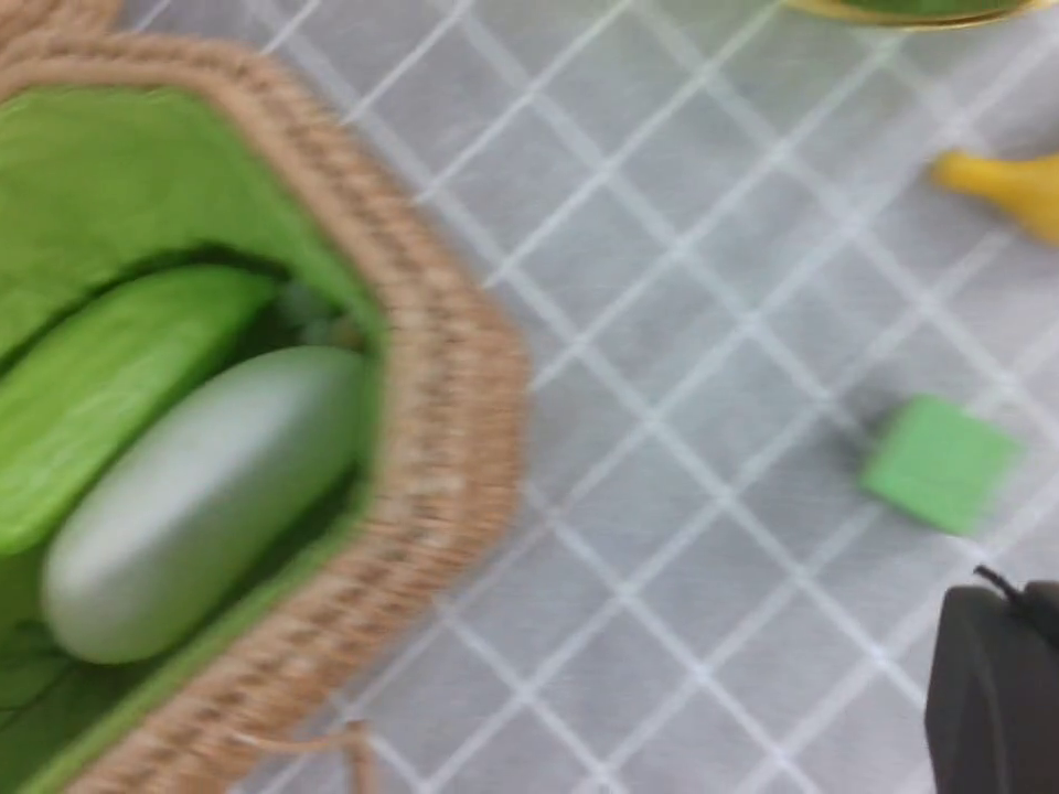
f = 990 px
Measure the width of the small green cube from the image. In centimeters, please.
To fit around the small green cube, the fingers should spread 3.6 cm.
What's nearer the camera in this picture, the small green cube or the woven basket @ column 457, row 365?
When the small green cube and the woven basket @ column 457, row 365 are compared by distance to the camera, the closer is the woven basket.
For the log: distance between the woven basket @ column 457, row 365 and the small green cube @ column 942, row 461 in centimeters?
The distance of the woven basket @ column 457, row 365 from the small green cube @ column 942, row 461 is about 16.4 cm.
